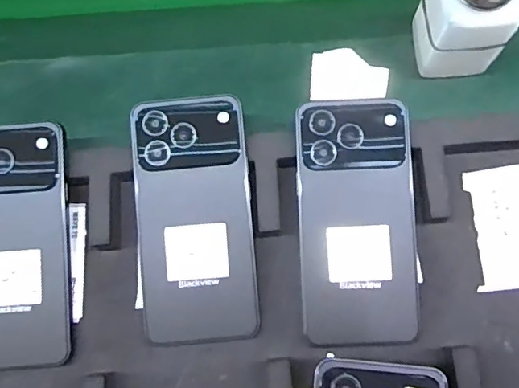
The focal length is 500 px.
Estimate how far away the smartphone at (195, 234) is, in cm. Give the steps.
Edge pixels: (185, 98), (202, 340)
Physical span across the line of sight ≈ 16.2 cm
Span in the image = sqrt((202 - 185)^2 + (340 - 98)^2) = 243 px
Depth = focal length * physical span / span in the image = 500 * 16.2 / 243 = 33.3 cm
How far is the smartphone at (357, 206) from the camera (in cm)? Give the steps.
Edge pixels: (352, 100), (361, 343)
Physical span across the line of sight ≈ 16.1 cm
Span in the image = sqrt((361 - 352)^2 + (343 - 100)^2) = 243 px
Depth = focal length * physical span / span in the image = 500 * 16.1 / 243 = 33.1 cm
